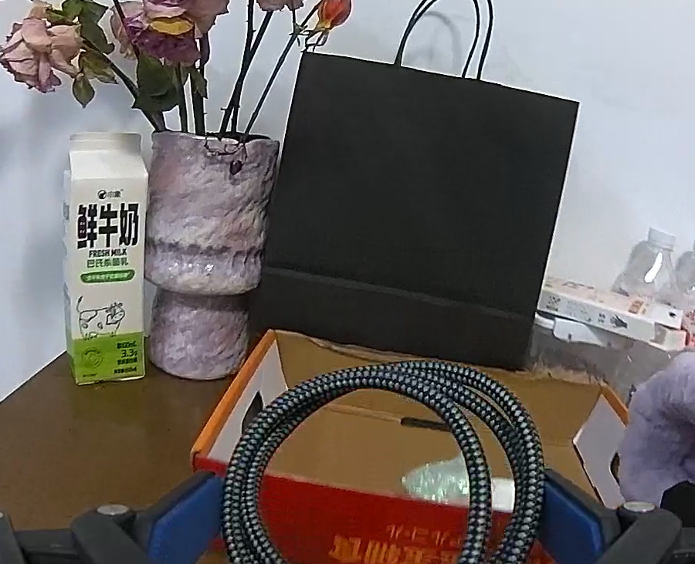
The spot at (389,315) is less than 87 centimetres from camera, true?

yep

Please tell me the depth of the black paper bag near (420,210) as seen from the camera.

around 50.6 centimetres

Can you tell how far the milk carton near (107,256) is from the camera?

around 49.4 centimetres

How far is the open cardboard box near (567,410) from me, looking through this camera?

around 52.1 centimetres

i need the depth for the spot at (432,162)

around 49.6 centimetres

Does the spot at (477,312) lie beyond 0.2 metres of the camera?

yep

